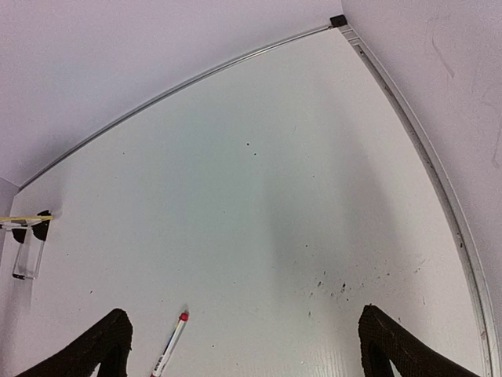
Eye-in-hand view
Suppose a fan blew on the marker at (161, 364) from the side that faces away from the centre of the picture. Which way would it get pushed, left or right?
right
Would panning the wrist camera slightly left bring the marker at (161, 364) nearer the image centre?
yes
